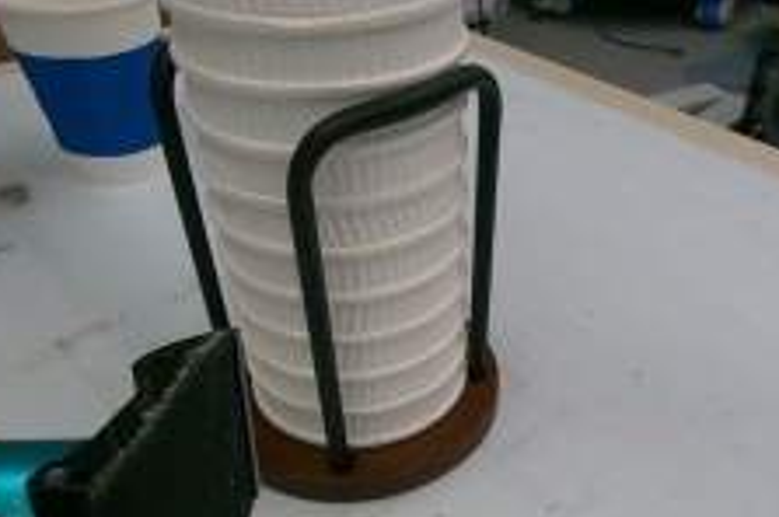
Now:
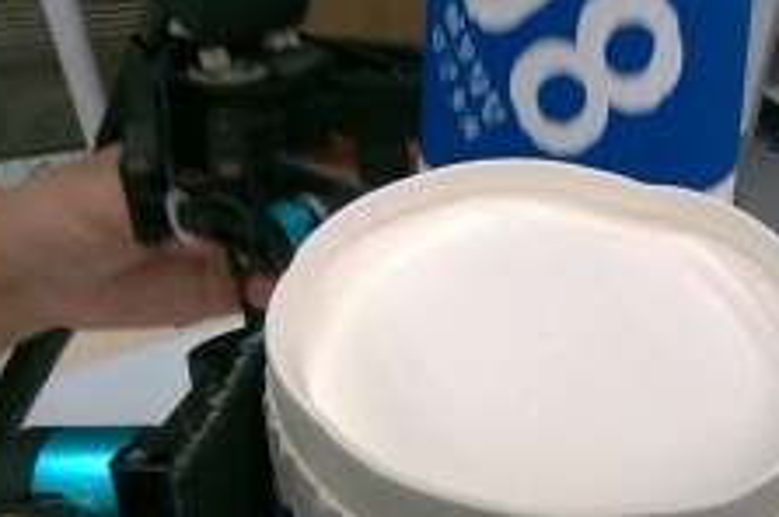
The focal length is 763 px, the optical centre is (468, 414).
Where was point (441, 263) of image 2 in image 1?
out of view
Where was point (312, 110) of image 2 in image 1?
out of view
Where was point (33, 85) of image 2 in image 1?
out of view
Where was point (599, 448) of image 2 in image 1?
out of view
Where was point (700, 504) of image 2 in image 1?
out of view
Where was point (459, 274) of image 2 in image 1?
out of view
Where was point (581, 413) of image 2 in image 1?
out of view
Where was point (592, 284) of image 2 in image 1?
out of view
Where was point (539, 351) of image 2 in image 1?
out of view
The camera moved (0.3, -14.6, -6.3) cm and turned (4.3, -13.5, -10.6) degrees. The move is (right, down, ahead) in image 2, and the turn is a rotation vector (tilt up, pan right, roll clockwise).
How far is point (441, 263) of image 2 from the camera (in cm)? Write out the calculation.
In image 1: out of view, so can't triangulate
Estimated depth ≈ 9.0 cm
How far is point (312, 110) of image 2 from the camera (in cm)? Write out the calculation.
In image 1: out of view, so can't triangulate
Estimated depth ≈ 24.6 cm
